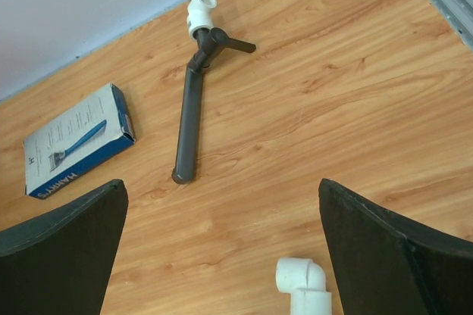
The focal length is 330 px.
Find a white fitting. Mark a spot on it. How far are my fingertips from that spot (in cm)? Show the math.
Where the fingertips would meet: at (209, 185), depth ≈ 14.9 cm
White fitting: at (300, 278), depth ≈ 30.2 cm
Ahead = object depth − fingertip depth = 30.2 − 14.9 = 15.3 cm
Right of the fingertips ≈ 7.8 cm
Down from the fingertips ≈ 10.5 cm
Total distance = √(ahead² + right² + down²) = √(15.3² + 7.8² + 10.5²) = 20.1 cm
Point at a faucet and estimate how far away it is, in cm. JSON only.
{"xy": [211, 37], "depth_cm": 43.4}
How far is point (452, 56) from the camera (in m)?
0.363
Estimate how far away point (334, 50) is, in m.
0.426
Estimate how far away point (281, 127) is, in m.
0.411
